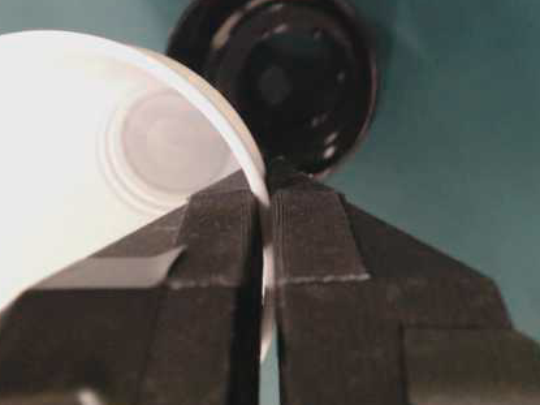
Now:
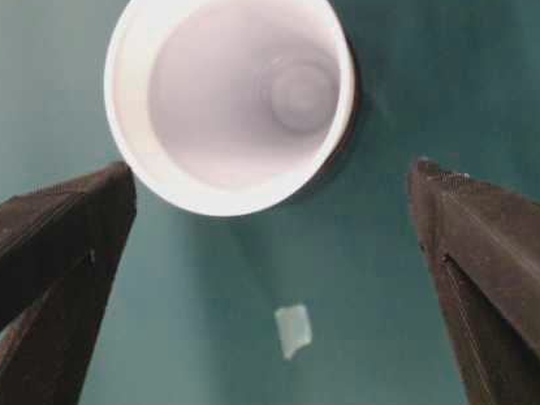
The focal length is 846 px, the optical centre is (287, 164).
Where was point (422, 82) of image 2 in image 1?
[441, 4]
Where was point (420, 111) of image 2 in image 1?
[445, 34]
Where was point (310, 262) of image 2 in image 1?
[366, 204]
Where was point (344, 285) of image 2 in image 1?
[403, 219]
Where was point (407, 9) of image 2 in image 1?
out of view
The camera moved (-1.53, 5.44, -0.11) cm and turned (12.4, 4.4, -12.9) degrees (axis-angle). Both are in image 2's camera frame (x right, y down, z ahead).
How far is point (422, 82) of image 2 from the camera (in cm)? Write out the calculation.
In image 1: (441, 4)
Lens distortion: small
Without the rotation = (441, 4) rotated by (-12.4, -4.4, 12.9) degrees = (384, 218)
Parallax in y = 218 - 82 = 136 px
Pixels from centre = 218 - 164 = 54 px
Depth = (focal length * move down - pixels from centre * move ahead) / parallax = (846 * 5.44 - 54 * (-0.11)) / 136 = (4602.24 - (-5.94)) / 136 = 4608.18 / 136 = 33.9 cm
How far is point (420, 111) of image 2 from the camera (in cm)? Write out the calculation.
In image 1: (445, 34)
Lens distortion: small
Without the rotation = (445, 34) rotated by (-12.4, -4.4, 12.9) degrees = (382, 248)
Parallax in y = 248 - 111 = 137 px
Pixels from centre = 248 - 164 = 84 px
Depth = (focal length * move down - pixels from centre * move ahead) / parallax = (846 * 5.44 - 84 * (-0.11)) / 137 = (4602.24 - (-9.24)) / 137 = 4611.48 / 137 = 33.7 cm
